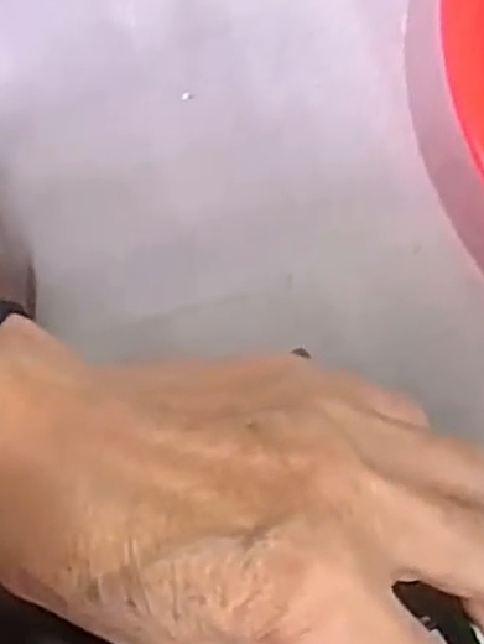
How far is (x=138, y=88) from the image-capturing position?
0.297 m

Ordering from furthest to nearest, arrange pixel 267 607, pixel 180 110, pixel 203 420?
pixel 180 110 > pixel 203 420 > pixel 267 607

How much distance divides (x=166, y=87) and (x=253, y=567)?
17.5 cm

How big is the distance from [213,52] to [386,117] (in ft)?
0.196

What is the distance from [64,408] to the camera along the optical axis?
194 mm

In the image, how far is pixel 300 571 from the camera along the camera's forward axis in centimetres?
17.6

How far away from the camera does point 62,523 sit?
0.599 ft

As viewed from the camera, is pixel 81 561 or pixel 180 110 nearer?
pixel 81 561

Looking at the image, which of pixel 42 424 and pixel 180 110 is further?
pixel 180 110

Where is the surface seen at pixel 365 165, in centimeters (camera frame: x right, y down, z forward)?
(3.9, -4.9, 29.9)

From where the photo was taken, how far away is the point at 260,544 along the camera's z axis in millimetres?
179

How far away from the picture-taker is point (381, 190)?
296 mm

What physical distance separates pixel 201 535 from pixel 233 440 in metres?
0.023

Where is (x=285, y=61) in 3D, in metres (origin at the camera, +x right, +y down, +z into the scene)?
(0.014, -0.084, 0.313)

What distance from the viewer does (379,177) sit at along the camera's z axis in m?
0.298

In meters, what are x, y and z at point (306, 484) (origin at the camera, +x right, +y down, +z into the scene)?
(0.013, 0.033, 0.186)

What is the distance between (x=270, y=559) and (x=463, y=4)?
204 mm

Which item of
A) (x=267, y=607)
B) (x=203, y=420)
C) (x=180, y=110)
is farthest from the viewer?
(x=180, y=110)

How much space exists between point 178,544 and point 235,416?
0.107 feet

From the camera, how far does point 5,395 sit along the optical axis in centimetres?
19.4

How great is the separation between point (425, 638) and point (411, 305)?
0.115 m

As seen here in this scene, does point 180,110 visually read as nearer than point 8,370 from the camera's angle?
No

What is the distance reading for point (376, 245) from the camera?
290 millimetres
